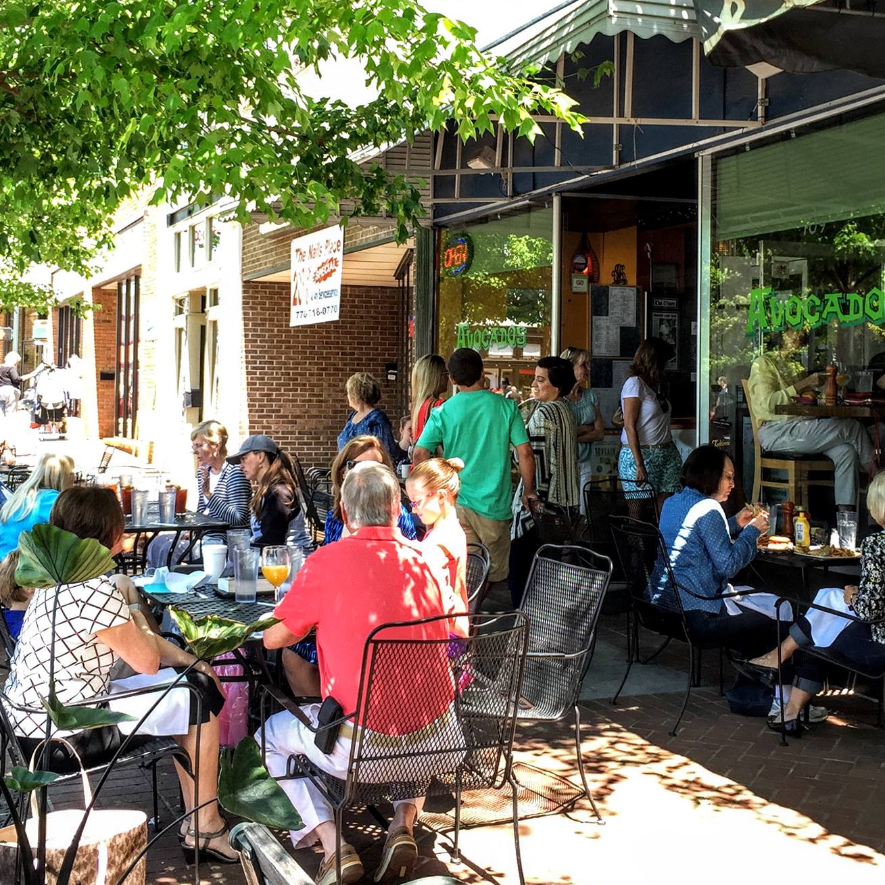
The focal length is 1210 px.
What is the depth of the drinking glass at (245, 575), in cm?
490.6
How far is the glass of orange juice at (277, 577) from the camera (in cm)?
498.4
